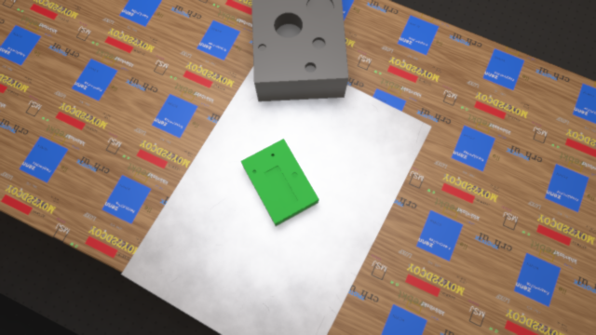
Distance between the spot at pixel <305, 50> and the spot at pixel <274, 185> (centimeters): 21
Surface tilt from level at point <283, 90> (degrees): 90
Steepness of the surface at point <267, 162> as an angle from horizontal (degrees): 0
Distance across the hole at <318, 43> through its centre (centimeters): 2
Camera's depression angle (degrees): 75
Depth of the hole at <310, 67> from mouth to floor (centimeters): 1
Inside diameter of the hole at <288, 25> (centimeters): 4
